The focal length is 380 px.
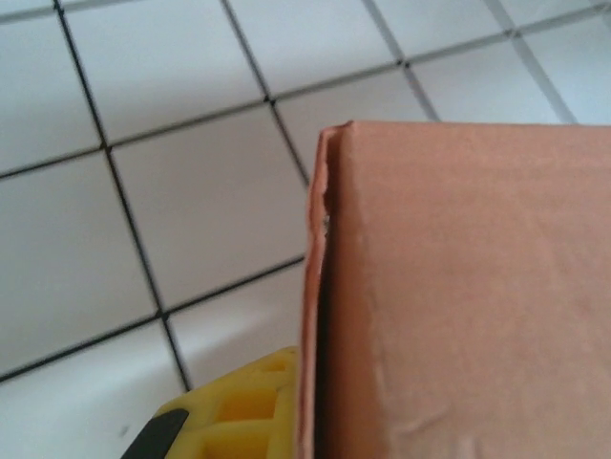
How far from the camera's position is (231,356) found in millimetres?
191

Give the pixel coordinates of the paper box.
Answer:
[458, 288]

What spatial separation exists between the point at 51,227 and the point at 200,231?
0.08m

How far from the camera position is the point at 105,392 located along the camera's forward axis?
0.584ft

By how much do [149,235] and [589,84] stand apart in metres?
0.33

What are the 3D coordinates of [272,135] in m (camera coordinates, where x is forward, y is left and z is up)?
(0.230, 0.019, 0.059)

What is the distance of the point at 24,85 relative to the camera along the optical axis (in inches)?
8.44

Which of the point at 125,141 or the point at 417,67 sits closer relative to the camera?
the point at 125,141

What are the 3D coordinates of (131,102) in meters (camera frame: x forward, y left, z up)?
(0.222, 0.102, 0.076)

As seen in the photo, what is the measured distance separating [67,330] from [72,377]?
0.073ft

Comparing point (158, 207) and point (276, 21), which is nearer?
point (158, 207)

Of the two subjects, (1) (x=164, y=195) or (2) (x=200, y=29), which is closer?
(1) (x=164, y=195)

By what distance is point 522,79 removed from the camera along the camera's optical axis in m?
0.28

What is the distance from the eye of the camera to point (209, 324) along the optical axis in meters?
0.19

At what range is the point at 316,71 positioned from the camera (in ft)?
0.81

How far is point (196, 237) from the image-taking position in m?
0.20

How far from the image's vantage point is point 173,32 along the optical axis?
240mm

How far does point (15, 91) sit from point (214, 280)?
158 mm
